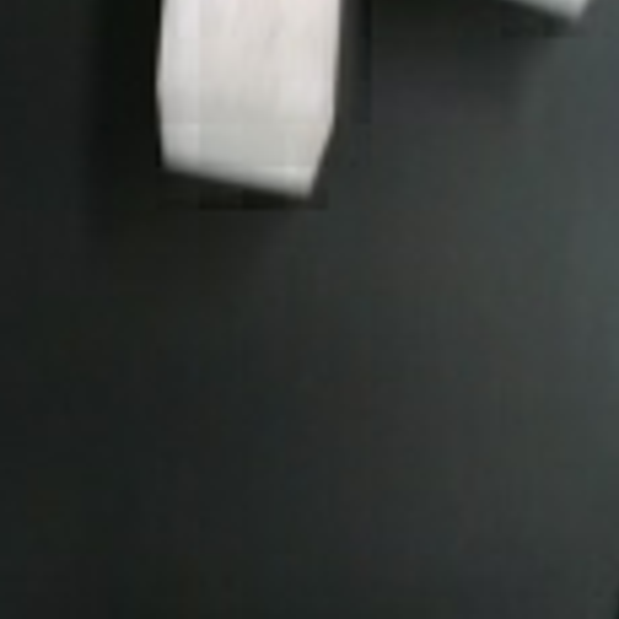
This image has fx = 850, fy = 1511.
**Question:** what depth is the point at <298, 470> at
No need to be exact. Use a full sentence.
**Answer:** From where the picture was taken, the point at <298, 470> is about 17 cm away.

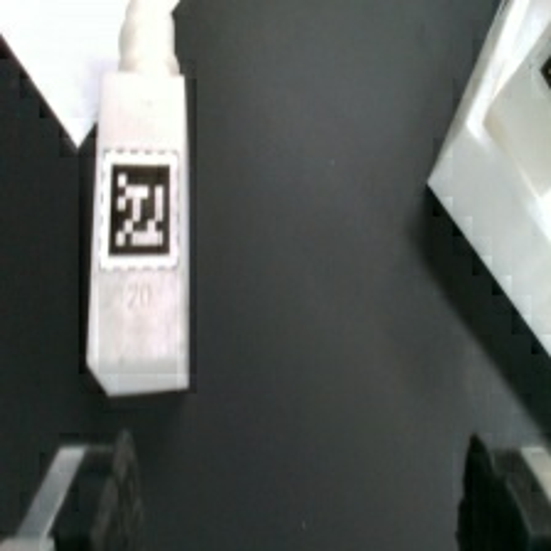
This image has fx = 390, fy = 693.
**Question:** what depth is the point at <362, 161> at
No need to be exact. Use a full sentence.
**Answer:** From where the picture was taken, the point at <362, 161> is about 19 cm away.

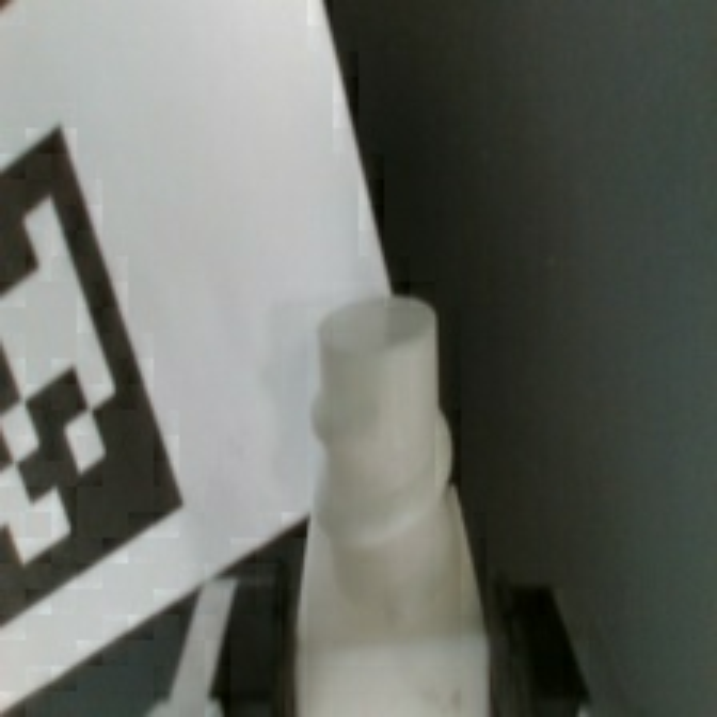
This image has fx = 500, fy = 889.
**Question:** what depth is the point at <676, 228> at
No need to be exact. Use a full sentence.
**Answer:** From where the picture was taken, the point at <676, 228> is about 10 cm away.

